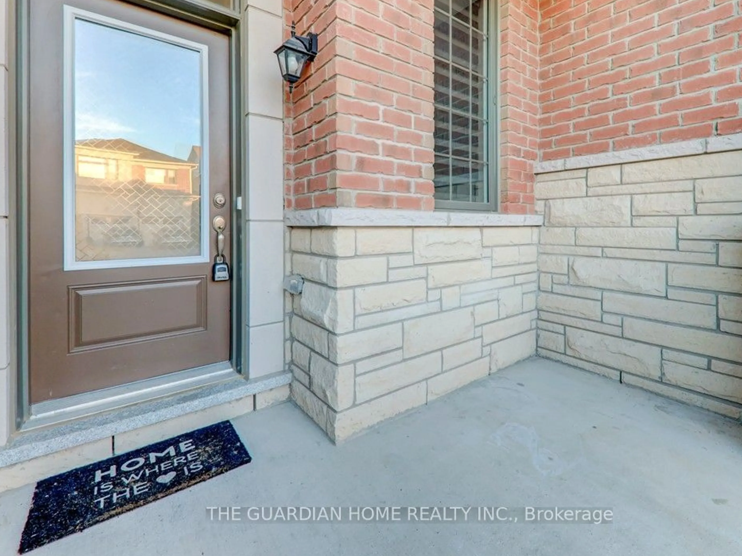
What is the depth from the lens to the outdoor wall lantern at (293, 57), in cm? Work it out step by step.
Edges: (315, 32), (284, 81)
Actual size across the view ≈ 30.7 cm
Apparent size = √((315 - 284)² + (81 - 32)²) = 58 px
Focal length ≈ 370 px
Distance from the camera = focal length · actual size / apparent size = 370 · 30.7 / 58 = 195.8 cm
